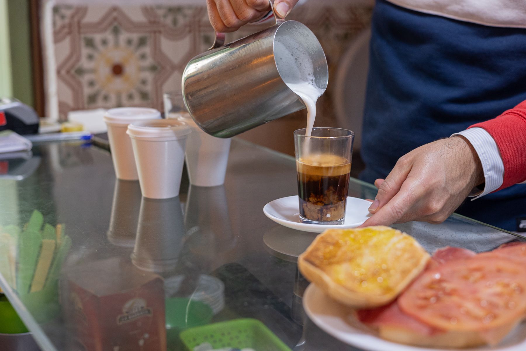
- Range to the white plate seen at (291, 214), in cm? Digits only.
= 86.9
- What's the distance from my viewpoint to the white shirt cuff seen at (486, 158), in cm? Digits only.
= 85.9
- The glass of coffee seen at (323, 174), length end to end, in cm? Digits only.
= 9.9
- Any idea how wide the glass of coffee seen at (323, 174) is, in cm? Digits only.
= 5.2
- Give me the longest visible dimension of the white disposable cup seen at (159, 155). (in cm) Digits only.
= 9.0
- From end to end, how long is the white plate seen at (291, 214), in cm? Digits only.
= 11.5
- Please tell me whether the white disposable cup seen at (159, 155) or the toasted bread slice seen at (363, 264) is farther from the camera.
= white disposable cup
- What is the true length of the toasted bread slice seen at (363, 264), not its size in pixels, in cm? Digits only.
= 9.9
